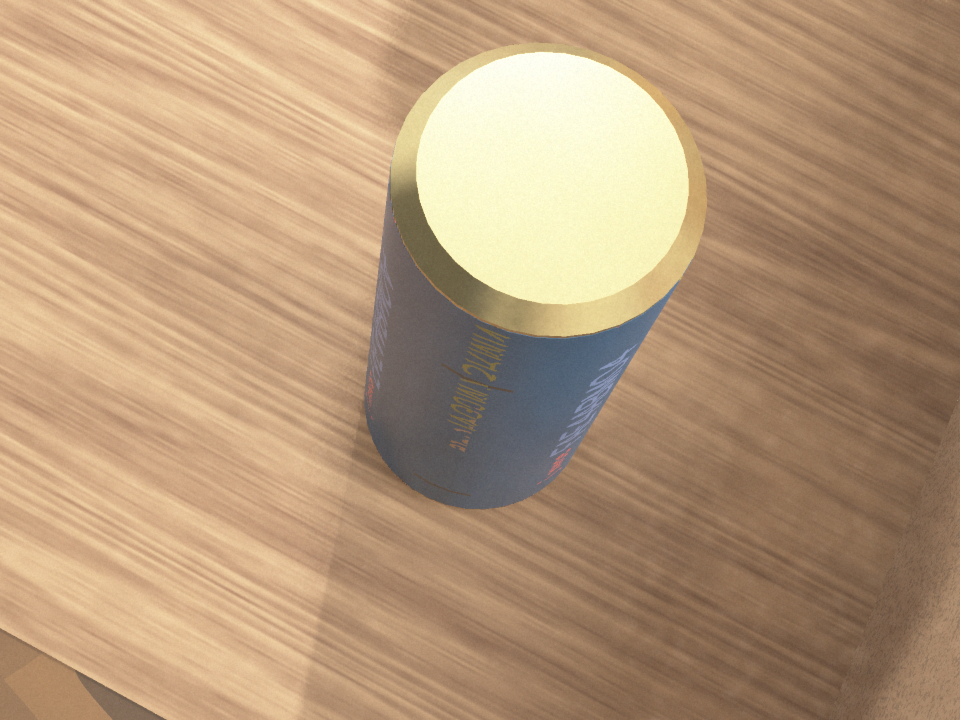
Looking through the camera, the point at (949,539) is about 35.2 cm away.
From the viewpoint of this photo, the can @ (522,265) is 26.0 cm away.
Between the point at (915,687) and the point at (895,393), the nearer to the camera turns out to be the point at (915,687).
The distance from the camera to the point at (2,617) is 36.5 cm.
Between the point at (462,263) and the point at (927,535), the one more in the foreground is the point at (462,263).
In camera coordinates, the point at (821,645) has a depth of 38.2 cm.
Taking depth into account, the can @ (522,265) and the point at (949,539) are 14.3 cm apart.
